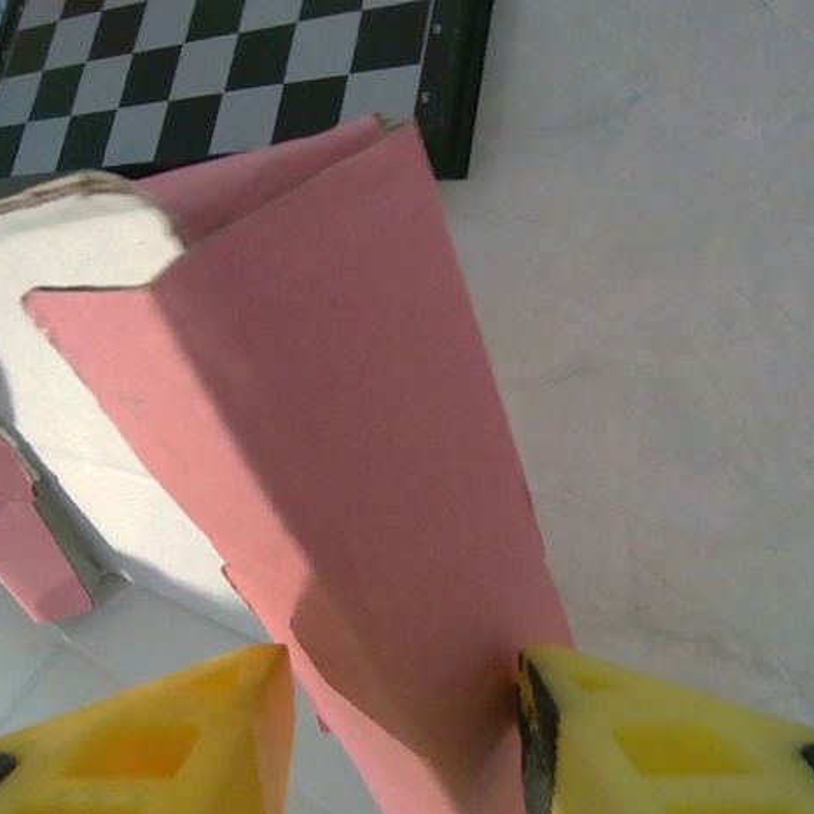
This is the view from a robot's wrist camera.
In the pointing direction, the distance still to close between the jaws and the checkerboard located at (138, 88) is 15.5 inches.
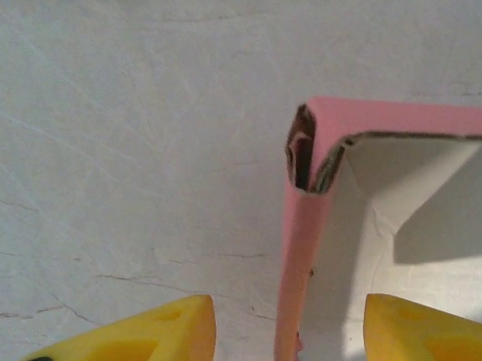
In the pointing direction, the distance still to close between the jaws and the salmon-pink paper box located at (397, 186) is 2.3 inches.
